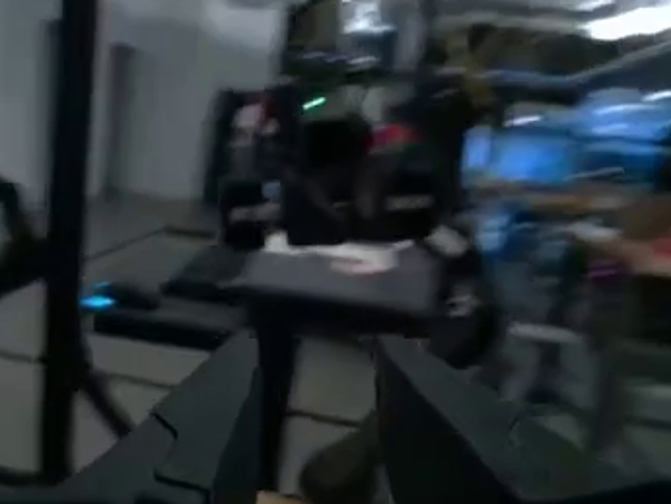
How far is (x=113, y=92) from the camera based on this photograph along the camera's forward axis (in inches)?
204.74

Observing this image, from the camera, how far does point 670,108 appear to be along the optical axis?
5.14 meters

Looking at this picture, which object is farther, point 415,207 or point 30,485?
point 30,485

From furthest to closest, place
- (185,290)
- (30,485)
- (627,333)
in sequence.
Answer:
(627,333), (185,290), (30,485)

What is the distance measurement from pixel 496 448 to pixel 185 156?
18.274 ft

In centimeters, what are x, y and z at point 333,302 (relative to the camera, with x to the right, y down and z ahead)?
(-0.8, 8.4, 106.0)

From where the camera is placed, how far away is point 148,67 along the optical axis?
17.078 ft

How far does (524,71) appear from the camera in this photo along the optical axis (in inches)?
202.68

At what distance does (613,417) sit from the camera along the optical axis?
2.34 metres

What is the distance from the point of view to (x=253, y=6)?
17.096ft

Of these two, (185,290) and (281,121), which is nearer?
(281,121)

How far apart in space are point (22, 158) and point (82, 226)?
5.16 meters

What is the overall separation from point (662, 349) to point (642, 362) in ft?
0.24

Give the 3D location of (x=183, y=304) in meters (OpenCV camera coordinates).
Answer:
(-0.284, 0.097, 1.142)

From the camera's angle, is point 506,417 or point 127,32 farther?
point 127,32

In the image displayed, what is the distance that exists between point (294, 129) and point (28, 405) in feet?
7.93

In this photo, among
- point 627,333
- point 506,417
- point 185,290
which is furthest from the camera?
point 627,333

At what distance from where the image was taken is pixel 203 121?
5.36 meters

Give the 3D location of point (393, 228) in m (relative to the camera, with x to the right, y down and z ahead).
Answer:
(0.048, -0.020, 0.556)

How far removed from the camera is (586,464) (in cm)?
6.7

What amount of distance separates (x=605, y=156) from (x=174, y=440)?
5.54 meters

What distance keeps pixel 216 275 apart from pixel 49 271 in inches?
22.64

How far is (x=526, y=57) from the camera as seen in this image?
5118 millimetres
